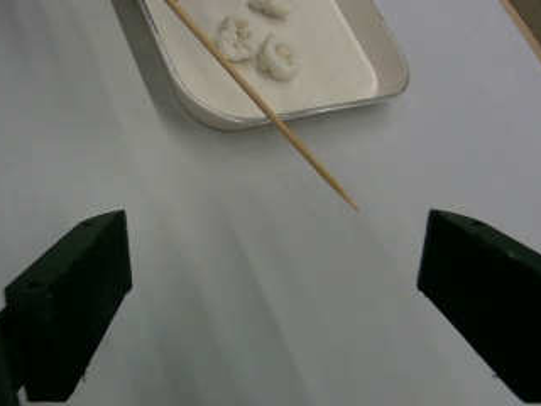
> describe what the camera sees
A thin wooden skewer lies across the rim of a shallow white tray holding a few white puffy pieces, on a pale surface with dark gripper fingers at either side.
> I want to know how far the tray at pixel (222, 114) is from the point at (97, 312). (Unit: mm)
97 millimeters.
> Please estimate how far the point at (190, 183) lies from the point at (38, 126). (Unit: mm)
60 millimeters.
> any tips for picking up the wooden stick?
Grip it gently across its thin shaft, away from the sharp tip, so it doesn't snap or poke anything.
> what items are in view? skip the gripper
A white tray, some white puffy pieces and a thin pointed wooden stick.
